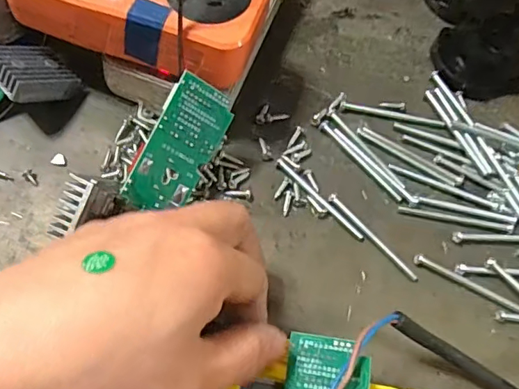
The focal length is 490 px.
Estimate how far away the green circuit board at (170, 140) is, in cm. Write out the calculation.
Opposite edges: (212, 86), (147, 210)
Physical size ≈ 7.0 cm
Size in pixels = sqrt((212 - 147)^2 + (210 - 86)^2) = 140 px
Depth = focal length * physical size / size in pixels = 490 * 7.0 / 140 = 24.5 cm
